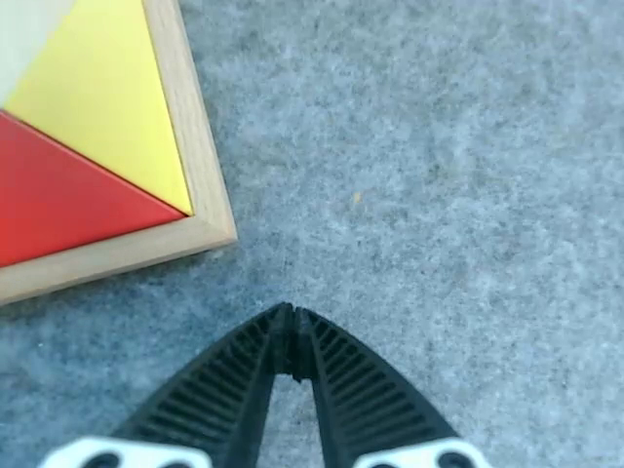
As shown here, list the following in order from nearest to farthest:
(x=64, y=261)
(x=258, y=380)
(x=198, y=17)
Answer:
(x=258, y=380) < (x=64, y=261) < (x=198, y=17)

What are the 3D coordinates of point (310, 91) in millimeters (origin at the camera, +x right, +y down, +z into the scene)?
(-4, -48, 147)

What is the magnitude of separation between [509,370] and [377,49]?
0.369 feet

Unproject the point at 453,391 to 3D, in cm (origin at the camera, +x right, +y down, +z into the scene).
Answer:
(4.0, 4.8, 13.5)

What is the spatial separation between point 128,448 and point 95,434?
73mm

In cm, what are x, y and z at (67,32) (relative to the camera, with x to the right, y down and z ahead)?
(-8.0, -6.3, 13.8)

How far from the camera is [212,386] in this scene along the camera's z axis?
0.302ft

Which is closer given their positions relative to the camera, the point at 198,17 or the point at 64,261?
the point at 64,261

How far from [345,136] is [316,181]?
0.02m

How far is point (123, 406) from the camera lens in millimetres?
132

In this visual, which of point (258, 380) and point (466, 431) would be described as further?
point (466, 431)

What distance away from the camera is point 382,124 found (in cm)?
14.6

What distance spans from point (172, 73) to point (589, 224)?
14.1 cm

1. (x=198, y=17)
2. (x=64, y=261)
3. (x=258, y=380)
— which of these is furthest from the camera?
(x=198, y=17)

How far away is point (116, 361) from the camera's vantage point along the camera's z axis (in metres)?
0.13

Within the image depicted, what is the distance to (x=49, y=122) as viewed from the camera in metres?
0.13

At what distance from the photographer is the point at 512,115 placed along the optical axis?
0.480 ft

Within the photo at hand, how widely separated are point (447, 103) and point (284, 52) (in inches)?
2.26

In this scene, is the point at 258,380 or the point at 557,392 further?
the point at 557,392

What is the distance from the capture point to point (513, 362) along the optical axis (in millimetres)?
136

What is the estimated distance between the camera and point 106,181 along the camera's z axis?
0.432 feet

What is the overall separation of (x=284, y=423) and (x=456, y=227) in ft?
0.27

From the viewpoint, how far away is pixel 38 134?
13.3 centimetres
